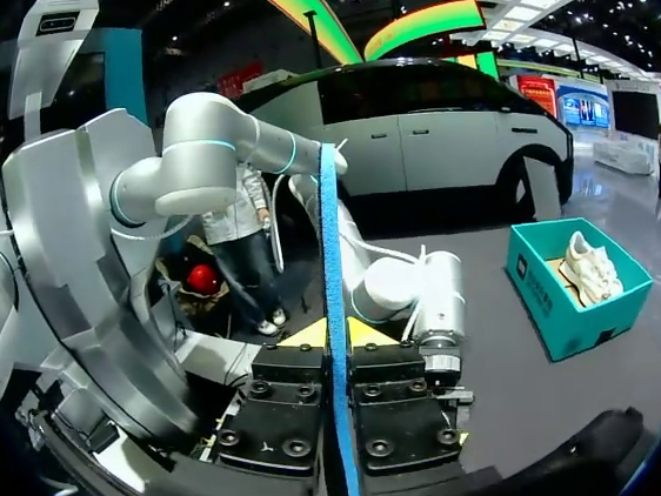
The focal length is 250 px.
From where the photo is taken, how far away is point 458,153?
2130mm

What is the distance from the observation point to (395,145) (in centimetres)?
226.8

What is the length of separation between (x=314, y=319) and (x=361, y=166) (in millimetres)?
2127

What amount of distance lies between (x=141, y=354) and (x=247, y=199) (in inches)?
43.77

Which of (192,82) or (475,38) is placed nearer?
(475,38)

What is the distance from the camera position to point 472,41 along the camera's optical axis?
318.5 cm

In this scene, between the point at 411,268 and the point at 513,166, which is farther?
the point at 513,166

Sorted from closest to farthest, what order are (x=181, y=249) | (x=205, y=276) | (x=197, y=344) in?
(x=197, y=344) → (x=205, y=276) → (x=181, y=249)

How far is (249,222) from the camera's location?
1.449 m

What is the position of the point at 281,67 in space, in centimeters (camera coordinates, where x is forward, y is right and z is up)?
(399.6, -101.5, 361.0)

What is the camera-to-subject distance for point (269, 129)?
421 millimetres

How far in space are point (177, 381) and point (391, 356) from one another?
0.802 m

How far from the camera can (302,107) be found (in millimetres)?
2336

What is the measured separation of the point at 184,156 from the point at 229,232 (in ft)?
3.819

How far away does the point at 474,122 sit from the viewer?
1.932m

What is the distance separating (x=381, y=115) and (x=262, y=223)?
1669mm

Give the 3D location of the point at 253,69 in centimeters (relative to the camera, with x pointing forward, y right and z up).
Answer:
(409.7, -166.6, 372.1)

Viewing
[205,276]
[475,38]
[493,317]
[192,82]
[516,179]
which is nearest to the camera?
[493,317]

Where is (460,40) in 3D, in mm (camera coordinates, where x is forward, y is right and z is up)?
(3256, 2690, 4228)

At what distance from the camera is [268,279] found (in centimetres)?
170.0

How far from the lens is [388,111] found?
2193mm

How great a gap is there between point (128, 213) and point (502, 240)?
3.602ft

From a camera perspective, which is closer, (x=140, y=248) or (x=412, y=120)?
(x=140, y=248)
